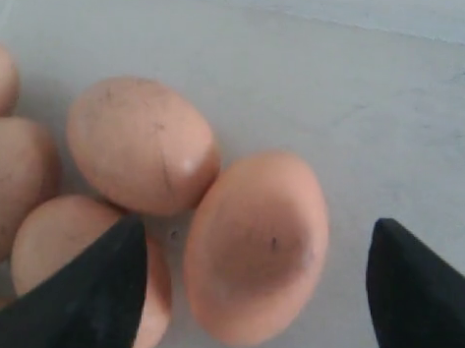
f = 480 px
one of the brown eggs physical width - 4.1 centimeters
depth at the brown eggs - 13.2 centimeters
